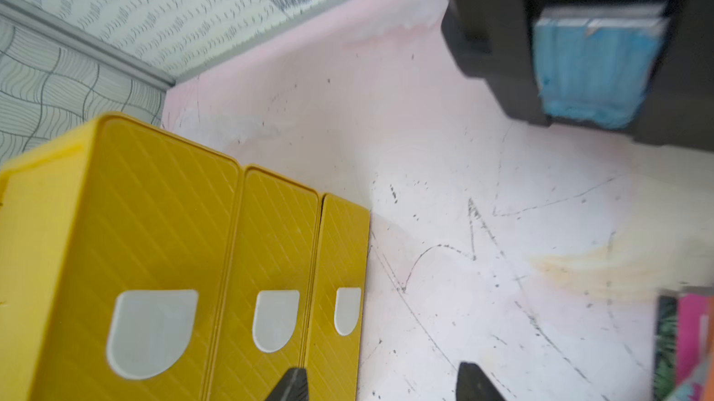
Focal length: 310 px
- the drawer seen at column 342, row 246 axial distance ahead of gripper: 17.1 cm.
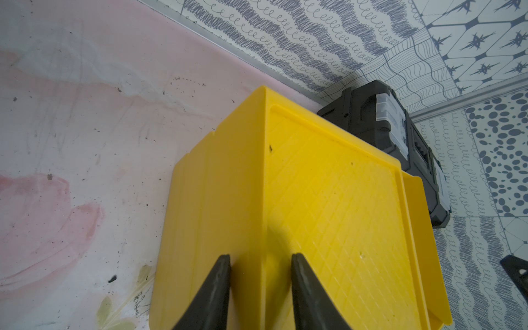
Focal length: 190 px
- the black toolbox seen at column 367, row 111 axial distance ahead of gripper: 32.7 cm.
